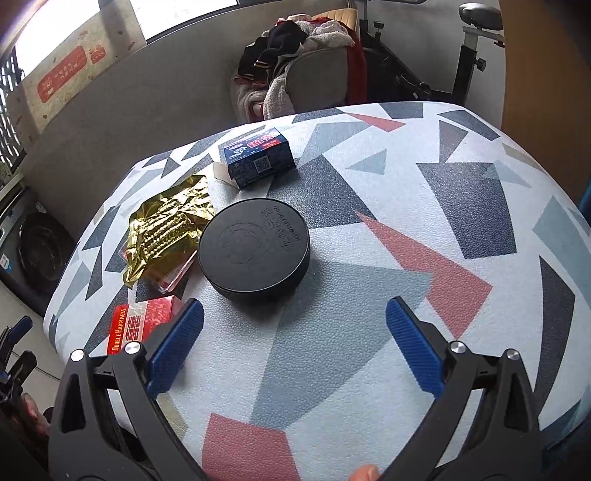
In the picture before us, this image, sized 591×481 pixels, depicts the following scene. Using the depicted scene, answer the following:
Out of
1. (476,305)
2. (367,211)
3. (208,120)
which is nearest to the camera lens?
(476,305)

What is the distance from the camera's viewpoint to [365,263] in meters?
0.169

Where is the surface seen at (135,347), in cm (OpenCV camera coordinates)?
(-6.0, 4.2, 6.2)

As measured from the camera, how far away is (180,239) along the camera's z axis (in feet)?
0.666

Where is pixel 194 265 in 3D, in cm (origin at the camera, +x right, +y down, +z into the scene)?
(-10.5, 2.9, 21.7)

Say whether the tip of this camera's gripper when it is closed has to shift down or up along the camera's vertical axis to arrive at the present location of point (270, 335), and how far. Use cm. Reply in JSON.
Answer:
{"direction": "down", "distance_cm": 3.3}

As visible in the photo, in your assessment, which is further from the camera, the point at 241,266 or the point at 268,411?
the point at 241,266

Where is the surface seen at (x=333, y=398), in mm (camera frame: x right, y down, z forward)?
(23, 97, 111)

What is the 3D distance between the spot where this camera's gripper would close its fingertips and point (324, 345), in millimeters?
39

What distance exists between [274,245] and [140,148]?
4.127ft

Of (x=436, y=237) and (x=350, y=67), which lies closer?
(x=436, y=237)

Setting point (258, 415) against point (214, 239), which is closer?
point (258, 415)

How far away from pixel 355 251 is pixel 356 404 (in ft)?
0.382

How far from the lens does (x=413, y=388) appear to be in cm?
10.0

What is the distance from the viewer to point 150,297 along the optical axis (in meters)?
0.203

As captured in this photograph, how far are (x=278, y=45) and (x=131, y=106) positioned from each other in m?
0.820

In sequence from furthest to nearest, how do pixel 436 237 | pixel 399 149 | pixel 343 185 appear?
pixel 399 149
pixel 343 185
pixel 436 237

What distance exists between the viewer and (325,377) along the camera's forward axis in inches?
4.79

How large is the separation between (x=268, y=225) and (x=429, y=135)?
0.913 feet

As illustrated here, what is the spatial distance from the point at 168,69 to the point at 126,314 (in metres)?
1.212

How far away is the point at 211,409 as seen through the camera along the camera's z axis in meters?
0.119

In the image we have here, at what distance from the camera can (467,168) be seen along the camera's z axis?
0.208m

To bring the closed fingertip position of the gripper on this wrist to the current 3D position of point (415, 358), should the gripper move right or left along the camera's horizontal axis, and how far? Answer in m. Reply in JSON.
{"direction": "right", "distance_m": 0.049}

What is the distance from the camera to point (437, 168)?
0.723 ft

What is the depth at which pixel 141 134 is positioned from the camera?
3.040ft

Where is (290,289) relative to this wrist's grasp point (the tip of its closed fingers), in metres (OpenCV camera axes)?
(-0.005, 0.003, 0.040)

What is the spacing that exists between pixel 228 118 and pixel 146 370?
1.315 metres
